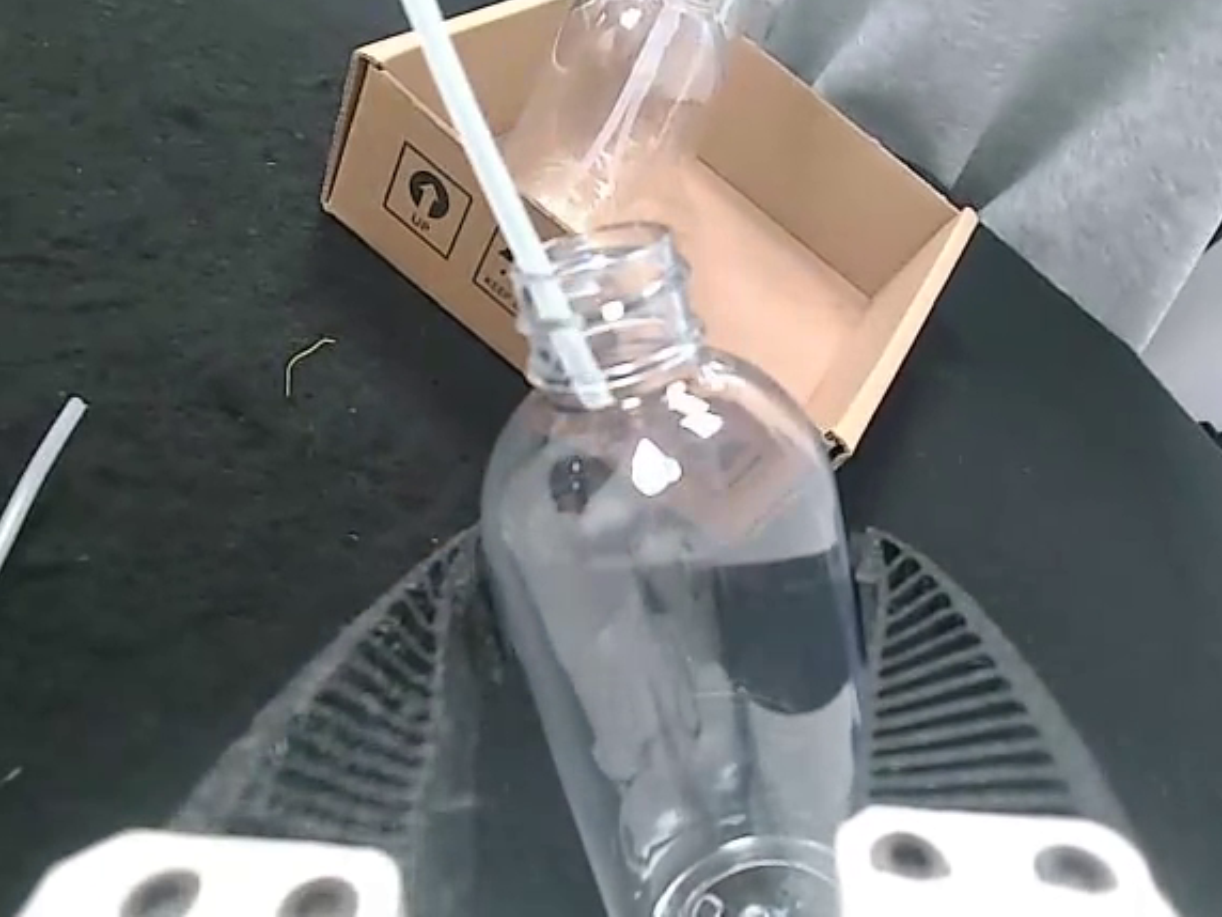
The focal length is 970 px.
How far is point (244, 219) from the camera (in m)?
0.249
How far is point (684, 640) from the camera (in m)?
0.107
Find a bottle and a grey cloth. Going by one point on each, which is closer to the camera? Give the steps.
Bottle: at (663, 533), depth: about 10.5 cm
Grey cloth: at (1090, 60), depth: about 35.8 cm
Comparison: 10.5 < 35.8
Closer: bottle
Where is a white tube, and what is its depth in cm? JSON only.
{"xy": [11, 520], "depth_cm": 18.4}
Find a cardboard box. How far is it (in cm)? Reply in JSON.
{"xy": [823, 253], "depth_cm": 35.5}
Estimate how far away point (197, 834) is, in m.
0.081
